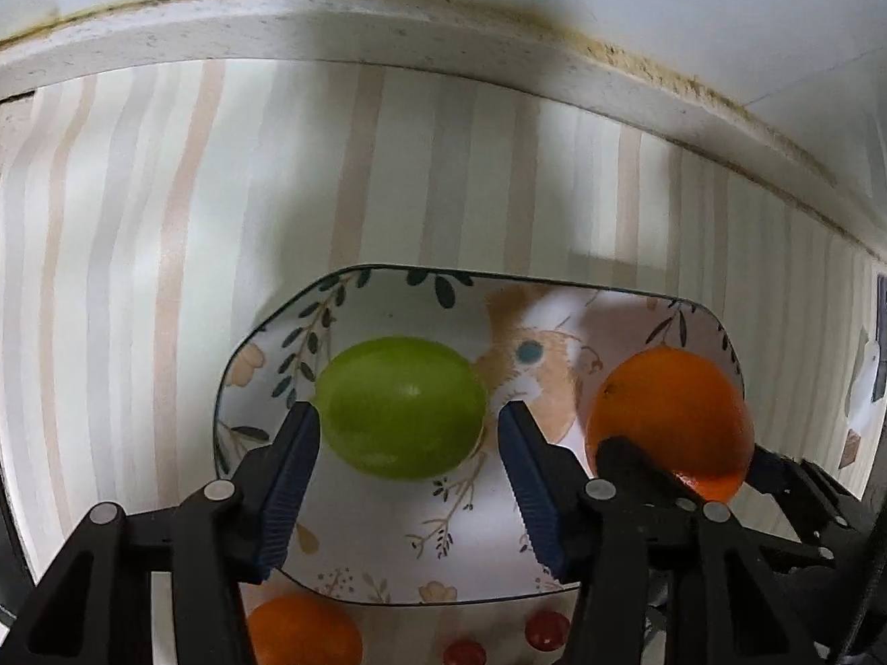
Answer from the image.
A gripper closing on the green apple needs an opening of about 5.9 centimeters.
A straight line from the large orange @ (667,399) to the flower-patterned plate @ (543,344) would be 6.3 centimeters long.
